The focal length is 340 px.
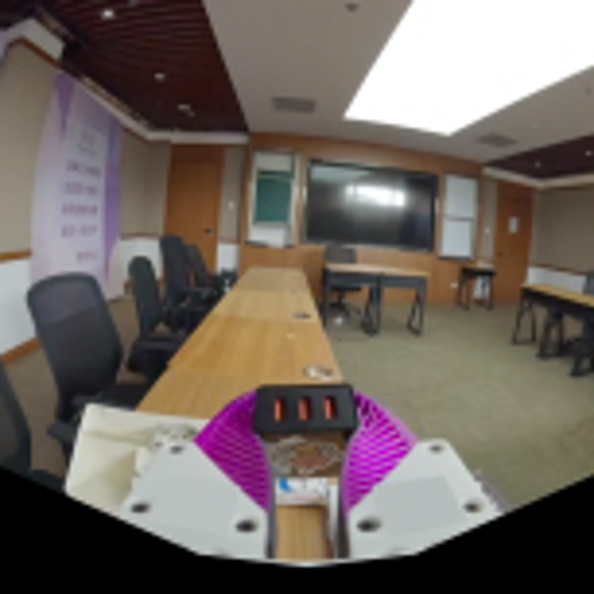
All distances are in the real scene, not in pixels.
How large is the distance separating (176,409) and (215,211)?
16.436ft

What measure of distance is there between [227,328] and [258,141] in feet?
15.098

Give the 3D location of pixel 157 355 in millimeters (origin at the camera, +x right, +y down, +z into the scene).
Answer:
(-616, 269, 1404)

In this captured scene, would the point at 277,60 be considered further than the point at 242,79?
No

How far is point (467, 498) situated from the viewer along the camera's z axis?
0.223 ft

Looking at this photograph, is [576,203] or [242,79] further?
[576,203]

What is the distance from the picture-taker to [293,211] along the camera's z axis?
5.333 meters

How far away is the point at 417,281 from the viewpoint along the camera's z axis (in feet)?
12.121

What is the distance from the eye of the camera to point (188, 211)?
17.260 ft

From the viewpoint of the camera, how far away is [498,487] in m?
1.280

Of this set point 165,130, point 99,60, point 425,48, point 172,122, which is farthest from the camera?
point 165,130

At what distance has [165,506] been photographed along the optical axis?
68mm

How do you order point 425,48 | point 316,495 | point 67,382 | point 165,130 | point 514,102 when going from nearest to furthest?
1. point 316,495
2. point 67,382
3. point 425,48
4. point 514,102
5. point 165,130

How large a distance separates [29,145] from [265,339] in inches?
97.66

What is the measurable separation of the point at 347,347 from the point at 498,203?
4.719 metres

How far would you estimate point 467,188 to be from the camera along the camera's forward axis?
5.534 metres

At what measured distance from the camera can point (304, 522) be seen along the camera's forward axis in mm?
411

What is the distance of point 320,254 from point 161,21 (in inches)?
166.72

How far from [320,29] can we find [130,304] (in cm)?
379.5

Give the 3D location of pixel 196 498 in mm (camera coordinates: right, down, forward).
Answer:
(-26, 53, 73)

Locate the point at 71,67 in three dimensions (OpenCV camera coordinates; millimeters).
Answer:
(-2180, -2058, 2073)

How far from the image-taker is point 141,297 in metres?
1.581

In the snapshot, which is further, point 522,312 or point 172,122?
point 172,122
